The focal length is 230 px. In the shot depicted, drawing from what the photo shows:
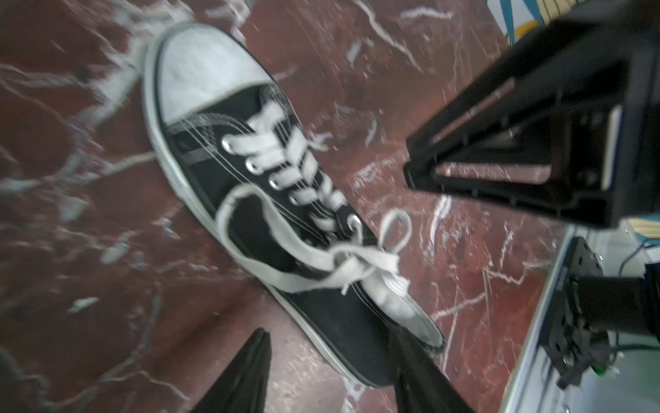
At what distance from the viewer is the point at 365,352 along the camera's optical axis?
15.1 centimetres

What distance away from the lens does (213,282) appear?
14.9 cm

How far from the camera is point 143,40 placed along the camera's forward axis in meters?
0.16

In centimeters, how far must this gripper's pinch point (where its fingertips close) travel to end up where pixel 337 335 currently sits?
5.8

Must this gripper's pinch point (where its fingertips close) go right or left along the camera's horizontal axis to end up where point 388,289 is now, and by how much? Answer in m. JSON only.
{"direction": "right", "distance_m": 0.038}

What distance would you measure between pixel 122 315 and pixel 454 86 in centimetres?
40.2

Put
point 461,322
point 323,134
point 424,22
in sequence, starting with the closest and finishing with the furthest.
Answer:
point 323,134 → point 461,322 → point 424,22

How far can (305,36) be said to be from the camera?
22.3cm

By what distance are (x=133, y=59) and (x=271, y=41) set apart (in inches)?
4.12

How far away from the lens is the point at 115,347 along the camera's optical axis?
12.4cm

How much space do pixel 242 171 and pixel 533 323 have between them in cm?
36.7

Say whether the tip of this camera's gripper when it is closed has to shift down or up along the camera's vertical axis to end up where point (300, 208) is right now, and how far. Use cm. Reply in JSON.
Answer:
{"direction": "up", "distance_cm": 4.9}

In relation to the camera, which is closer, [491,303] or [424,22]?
[491,303]

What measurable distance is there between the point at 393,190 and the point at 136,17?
0.24 metres

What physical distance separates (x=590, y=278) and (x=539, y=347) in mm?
131

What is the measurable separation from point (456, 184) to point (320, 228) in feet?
0.26

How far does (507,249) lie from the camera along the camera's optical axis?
292 millimetres

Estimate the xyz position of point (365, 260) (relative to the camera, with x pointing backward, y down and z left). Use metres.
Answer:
(-0.125, 0.028, -0.020)

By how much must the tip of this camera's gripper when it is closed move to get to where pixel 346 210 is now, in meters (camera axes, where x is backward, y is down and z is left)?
(-0.043, -0.048, -0.010)

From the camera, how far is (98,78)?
0.14 m

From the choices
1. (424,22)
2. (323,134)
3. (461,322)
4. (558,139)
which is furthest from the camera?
(424,22)

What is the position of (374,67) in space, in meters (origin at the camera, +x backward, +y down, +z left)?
(-0.256, -0.143, -0.051)

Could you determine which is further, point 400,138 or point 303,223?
point 400,138

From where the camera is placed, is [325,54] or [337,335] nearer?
[337,335]

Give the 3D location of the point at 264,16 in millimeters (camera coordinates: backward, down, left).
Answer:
(-208, -160, 58)

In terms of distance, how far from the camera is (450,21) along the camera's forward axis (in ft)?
1.14

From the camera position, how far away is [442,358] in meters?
0.21
